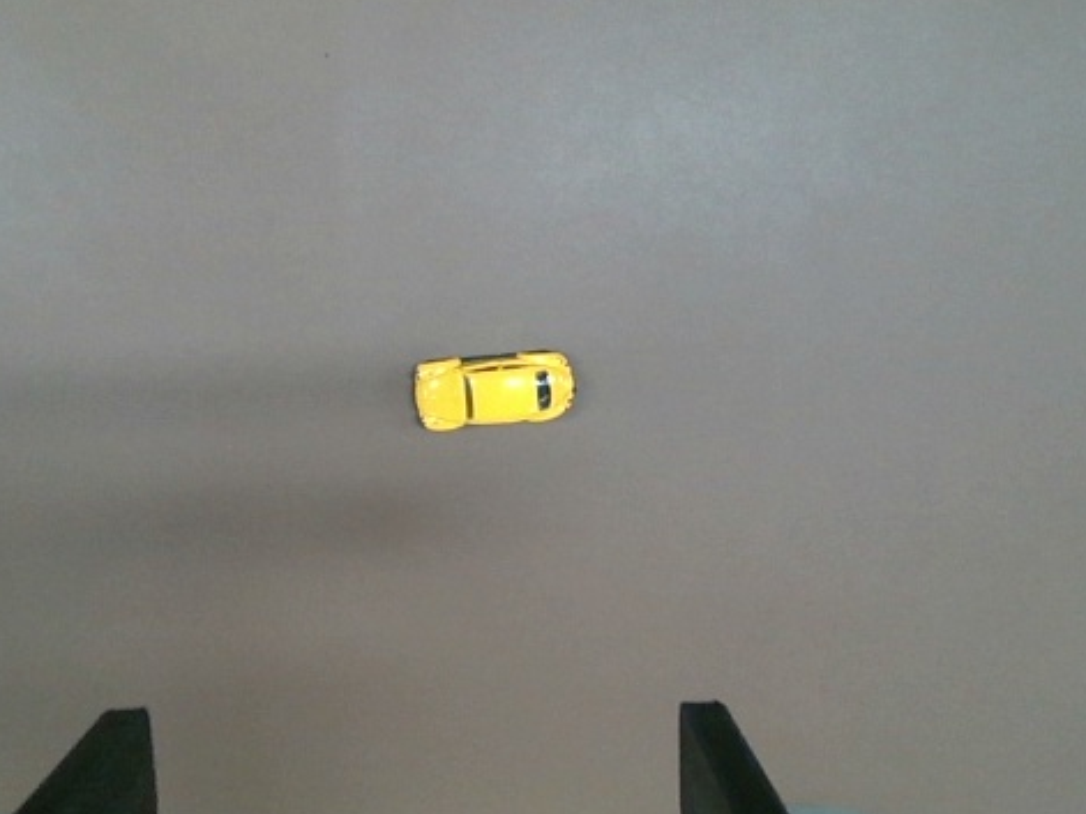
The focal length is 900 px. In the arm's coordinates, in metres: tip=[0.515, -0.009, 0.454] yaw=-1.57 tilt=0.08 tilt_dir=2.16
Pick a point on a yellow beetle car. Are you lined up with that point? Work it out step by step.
Yellow beetle car: at (510, 388)
Spot straight below the gripper: (497, 381)
Offset right in the image ~ 0.008 m
Offset up in the image ~ -0.005 m
Image right, in the arm's axes = (cos(yaw), sin(yaw)) = (cos(-1.57), sin(-1.57)) = (0.001, -1.000)
Image up, in the arm's axes = (-sin(yaw), cos(yaw)) = (1.000, 0.001)
Move = offset right * image right + offset up * image up = 0.008 * (0.001, -1.000) + (-0.005) * (1.000, 0.001) = (-0.005, -0.008) m
Goal = tip + move = (0.515, -0.009) + (-0.005, -0.008) = (0.510, -0.017) m
Length of the move = sqrt((-0.005)**2 + (-0.008)**2) = 0.009 m
Lined up (within 0.02 m)? 0.009 < 0.02, so yes
